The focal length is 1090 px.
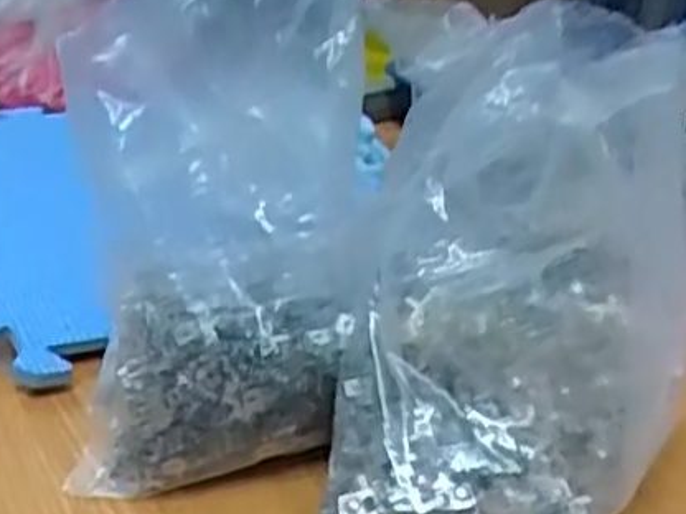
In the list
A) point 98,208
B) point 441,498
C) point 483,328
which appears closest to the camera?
point 441,498

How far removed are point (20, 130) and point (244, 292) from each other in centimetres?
35.5

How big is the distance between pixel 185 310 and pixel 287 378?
0.050 m

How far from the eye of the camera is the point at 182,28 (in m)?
0.441

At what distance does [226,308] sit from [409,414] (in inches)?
3.28

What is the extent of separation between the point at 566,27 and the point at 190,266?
16.8cm

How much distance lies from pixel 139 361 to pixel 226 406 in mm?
41

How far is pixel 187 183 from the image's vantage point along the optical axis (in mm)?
447

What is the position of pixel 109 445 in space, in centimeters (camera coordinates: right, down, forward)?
(-9.7, 7.9, 44.4)

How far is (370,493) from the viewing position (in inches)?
15.47

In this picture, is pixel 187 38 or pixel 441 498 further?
pixel 187 38

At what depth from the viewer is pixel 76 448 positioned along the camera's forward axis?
452 millimetres

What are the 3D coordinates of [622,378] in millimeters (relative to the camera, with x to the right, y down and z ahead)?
(108, 47, 434)

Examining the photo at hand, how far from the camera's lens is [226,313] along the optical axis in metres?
0.429

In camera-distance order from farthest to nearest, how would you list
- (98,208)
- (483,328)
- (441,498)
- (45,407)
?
1. (98,208)
2. (45,407)
3. (483,328)
4. (441,498)

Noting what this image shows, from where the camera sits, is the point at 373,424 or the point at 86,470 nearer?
the point at 373,424

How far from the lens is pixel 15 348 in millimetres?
511

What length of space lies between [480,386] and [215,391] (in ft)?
0.337

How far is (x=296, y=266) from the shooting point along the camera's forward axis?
42.9cm

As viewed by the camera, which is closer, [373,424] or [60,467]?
[373,424]

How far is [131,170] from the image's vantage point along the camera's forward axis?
0.464m

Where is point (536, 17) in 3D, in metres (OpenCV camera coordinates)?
(0.069, -0.086, 0.402)

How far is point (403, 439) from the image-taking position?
15.63 inches
